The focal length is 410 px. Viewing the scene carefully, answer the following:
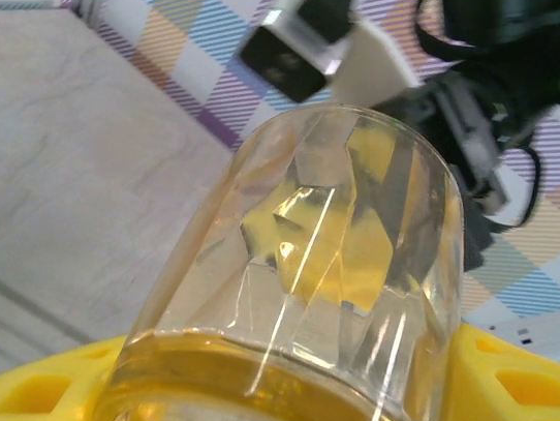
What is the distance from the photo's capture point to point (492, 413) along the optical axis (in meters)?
0.066

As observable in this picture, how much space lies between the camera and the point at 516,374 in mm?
71

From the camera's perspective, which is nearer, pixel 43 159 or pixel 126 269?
pixel 126 269

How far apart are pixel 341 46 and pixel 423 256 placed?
117 millimetres

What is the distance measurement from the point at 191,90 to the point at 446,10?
2.068 feet

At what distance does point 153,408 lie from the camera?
70 mm

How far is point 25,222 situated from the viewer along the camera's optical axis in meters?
0.411

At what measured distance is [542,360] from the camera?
75mm

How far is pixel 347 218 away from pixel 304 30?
0.116 meters

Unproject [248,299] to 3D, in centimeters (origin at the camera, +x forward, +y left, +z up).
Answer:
(6.7, 0.5, -1.5)

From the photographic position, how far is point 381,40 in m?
0.174

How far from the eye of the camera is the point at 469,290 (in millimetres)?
713

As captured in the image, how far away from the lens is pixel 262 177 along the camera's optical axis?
9.2 centimetres

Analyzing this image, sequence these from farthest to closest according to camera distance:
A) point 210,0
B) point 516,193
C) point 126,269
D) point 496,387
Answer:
1. point 210,0
2. point 516,193
3. point 126,269
4. point 496,387

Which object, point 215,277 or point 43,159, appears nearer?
point 215,277

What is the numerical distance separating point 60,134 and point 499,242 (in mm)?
671

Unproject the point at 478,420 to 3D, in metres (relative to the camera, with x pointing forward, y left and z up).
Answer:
(0.070, -0.034, -0.036)
